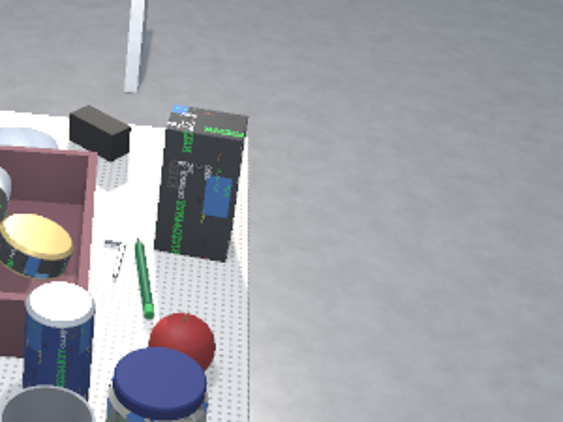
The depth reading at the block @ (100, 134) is 1.51 metres.
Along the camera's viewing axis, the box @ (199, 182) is 1.32 metres out.
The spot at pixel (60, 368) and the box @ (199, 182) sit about 0.32 metres from each other.
